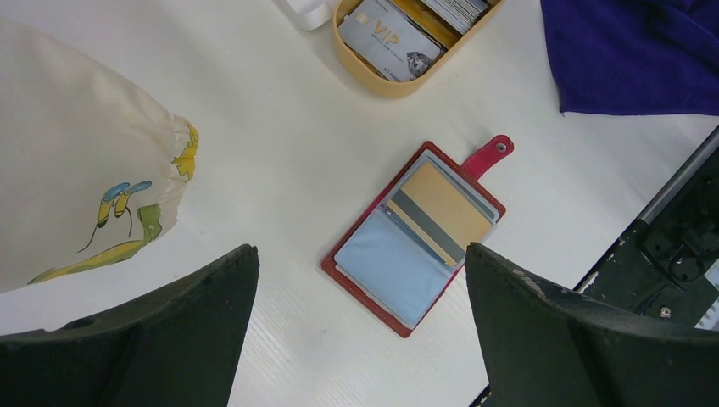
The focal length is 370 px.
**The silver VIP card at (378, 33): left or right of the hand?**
right

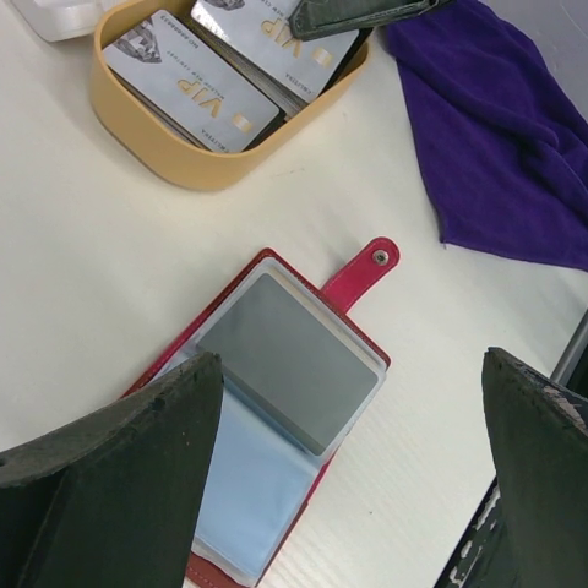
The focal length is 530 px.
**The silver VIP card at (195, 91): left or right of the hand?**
left

